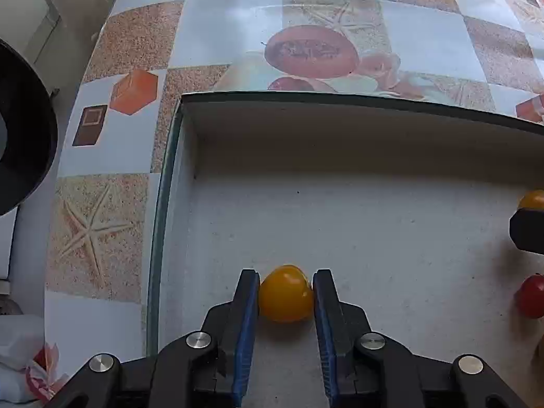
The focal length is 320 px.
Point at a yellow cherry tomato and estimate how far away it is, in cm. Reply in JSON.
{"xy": [284, 300], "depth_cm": 11.1}
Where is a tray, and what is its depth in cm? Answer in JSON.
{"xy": [400, 196], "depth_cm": 14.3}
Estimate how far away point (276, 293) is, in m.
0.112
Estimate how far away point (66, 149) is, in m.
0.151
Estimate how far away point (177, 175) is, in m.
0.122
